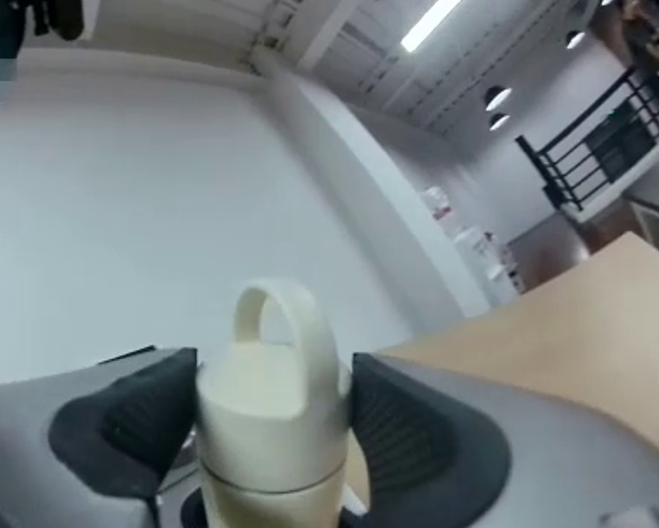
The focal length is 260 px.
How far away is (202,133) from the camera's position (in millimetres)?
1093

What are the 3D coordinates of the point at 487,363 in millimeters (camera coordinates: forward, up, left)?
(597, -241, -382)

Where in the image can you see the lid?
[269,394]

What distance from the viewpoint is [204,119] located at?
1144 mm

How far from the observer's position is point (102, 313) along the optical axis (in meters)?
0.548

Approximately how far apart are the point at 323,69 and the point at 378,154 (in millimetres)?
1476

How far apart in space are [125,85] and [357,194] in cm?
144.7

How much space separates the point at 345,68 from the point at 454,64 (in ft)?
8.534

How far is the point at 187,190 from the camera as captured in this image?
0.906 m

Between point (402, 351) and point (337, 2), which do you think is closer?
point (402, 351)

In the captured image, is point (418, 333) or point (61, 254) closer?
point (61, 254)

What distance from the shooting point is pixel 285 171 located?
1384 mm

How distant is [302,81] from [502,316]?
1.838 metres

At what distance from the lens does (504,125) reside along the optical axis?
15.139ft

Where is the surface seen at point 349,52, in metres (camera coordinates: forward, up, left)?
(2.276, 2.214, -0.311)

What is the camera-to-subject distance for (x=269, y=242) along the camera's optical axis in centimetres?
108.1

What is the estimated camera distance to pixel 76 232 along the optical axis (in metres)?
0.559

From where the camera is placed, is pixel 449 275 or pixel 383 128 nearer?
pixel 449 275
